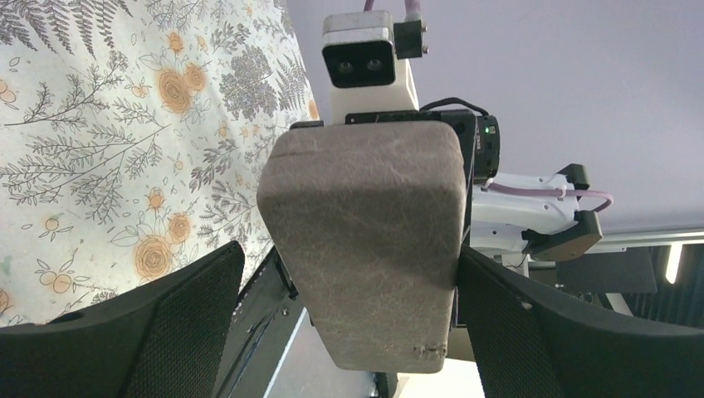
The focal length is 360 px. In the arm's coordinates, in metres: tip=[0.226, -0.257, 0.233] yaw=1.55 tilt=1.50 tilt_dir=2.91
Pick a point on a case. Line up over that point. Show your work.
Case: at (365, 240)
Where the gripper would land: (2, 288)
Offset right in the picture ≈ -0.028 m (as if seen from straight overhead; perspective puts the point's pixel right of the landing spot)
Offset up in the picture ≈ -0.009 m (as if seen from straight overhead; perspective puts the point's pixel above the landing spot)
Picture right, in the arm's axes = (cos(yaw), sin(yaw)) = (cos(1.55), sin(1.55)) = (0.021, 1.000)
Picture up, in the arm's axes = (-sin(yaw), cos(yaw)) = (-1.000, 0.021)
Move = offset right * picture right + offset up * picture up = -0.028 * (0.021, 1.000) + (-0.009) * (-1.000, 0.021) = (0.008, -0.028) m
Goal = tip + move = (0.226, -0.257) + (0.008, -0.028) = (0.234, -0.285) m
Length of the move = sqrt(0.008^2 + (-0.028)^2) = 0.029 m
Lined up before moving (within 0.02 m)? 0.029 >= 0.02, so no
